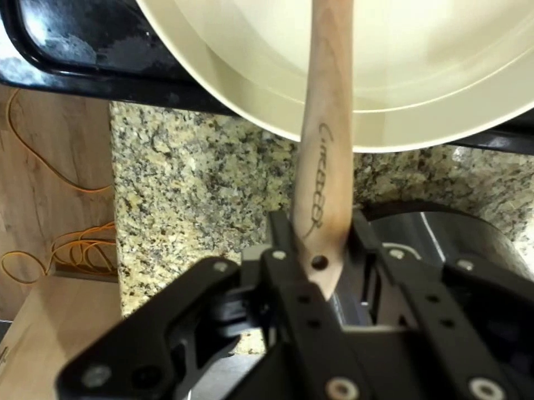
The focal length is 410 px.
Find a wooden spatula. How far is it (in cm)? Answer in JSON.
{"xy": [321, 214], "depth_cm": 15.3}
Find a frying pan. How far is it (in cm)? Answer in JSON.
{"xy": [462, 61], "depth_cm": 26.1}
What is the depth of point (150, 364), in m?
0.085
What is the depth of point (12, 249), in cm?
170.0
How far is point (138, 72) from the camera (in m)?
0.296
